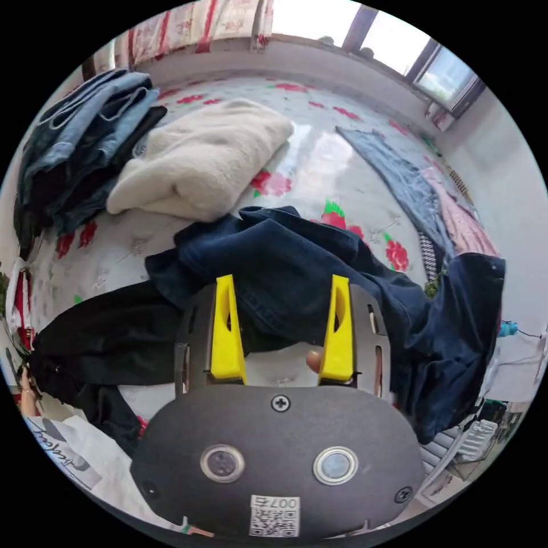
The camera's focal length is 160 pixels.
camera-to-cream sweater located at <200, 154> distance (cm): 16.7
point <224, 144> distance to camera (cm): 18.8
